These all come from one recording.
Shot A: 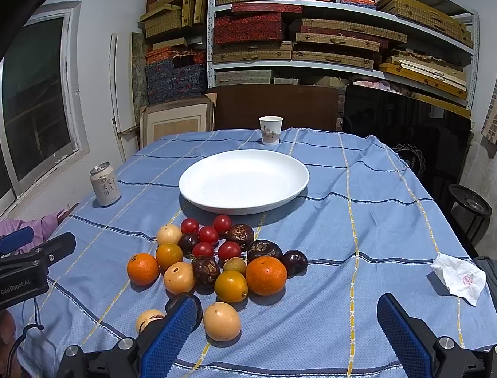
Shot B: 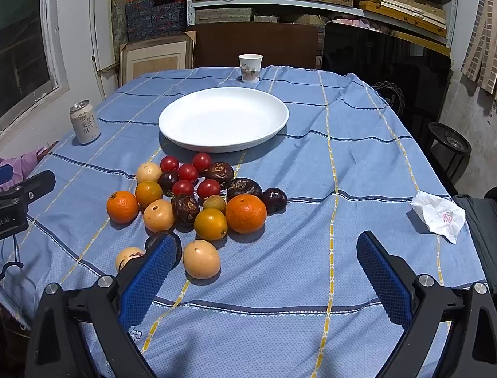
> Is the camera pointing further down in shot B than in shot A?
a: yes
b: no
a
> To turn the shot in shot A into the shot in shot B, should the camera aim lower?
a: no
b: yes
b
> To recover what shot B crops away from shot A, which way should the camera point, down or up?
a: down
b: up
b
